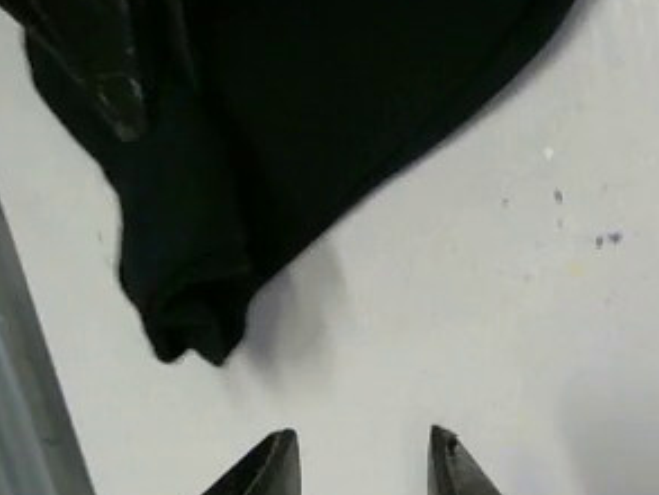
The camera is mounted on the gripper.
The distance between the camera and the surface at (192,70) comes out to 24 cm.
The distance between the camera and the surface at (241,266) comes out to 23 cm.
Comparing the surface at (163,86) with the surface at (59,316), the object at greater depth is the surface at (59,316).
